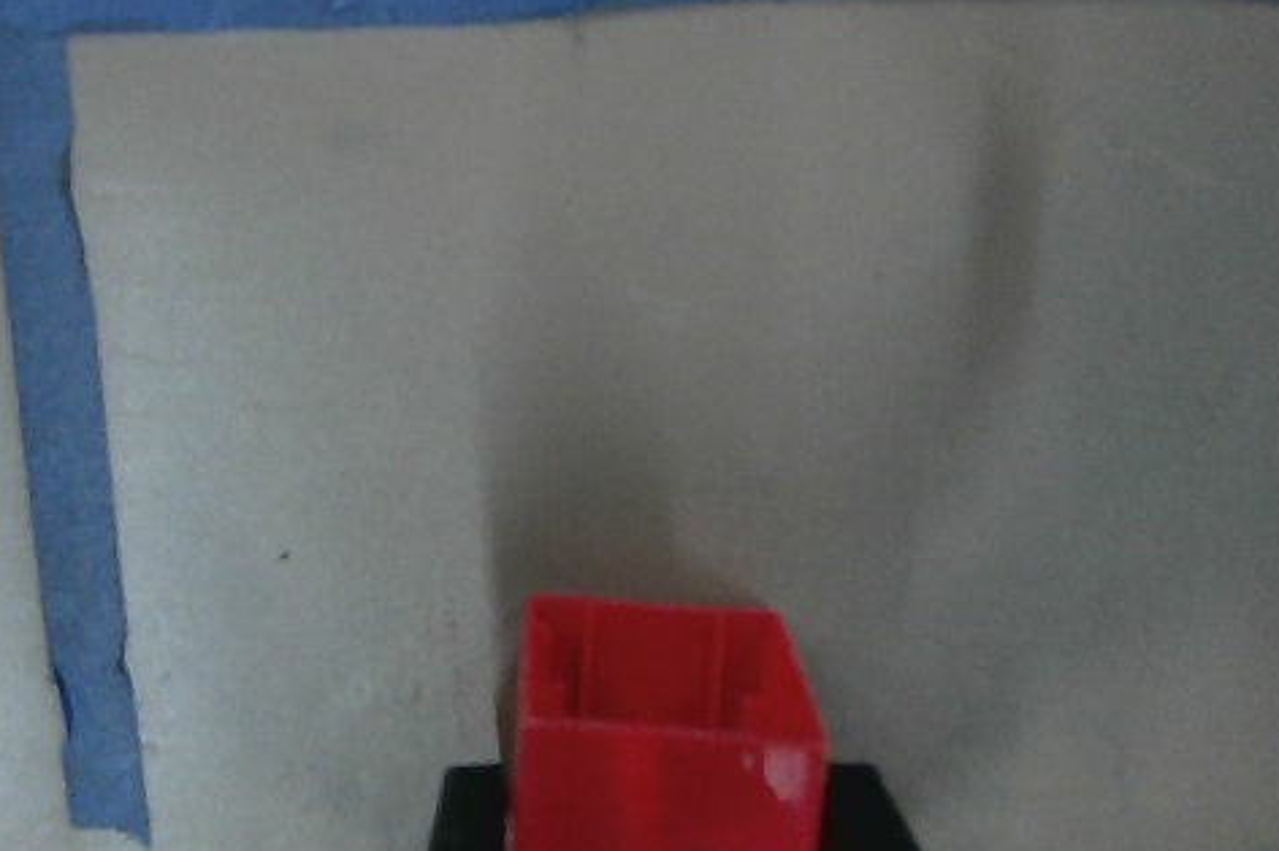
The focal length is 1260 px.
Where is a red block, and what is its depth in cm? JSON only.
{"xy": [673, 738], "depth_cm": 12.4}
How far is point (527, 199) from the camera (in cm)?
14.2
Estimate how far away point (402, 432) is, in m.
0.149
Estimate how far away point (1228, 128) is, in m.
0.140
